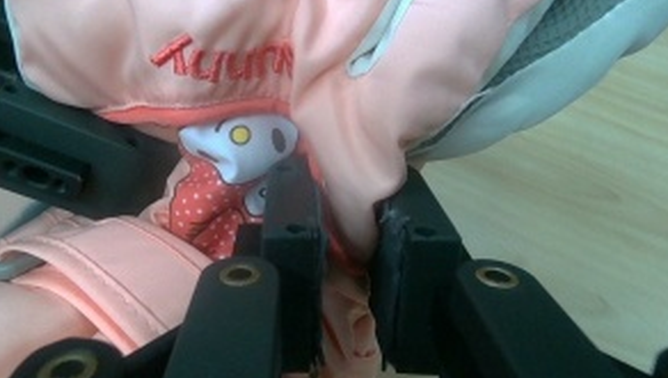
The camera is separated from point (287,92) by 3.5 inches.
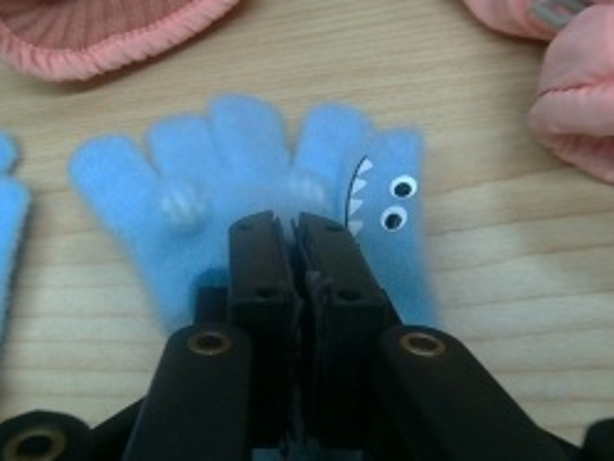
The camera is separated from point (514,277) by 5.1 inches.
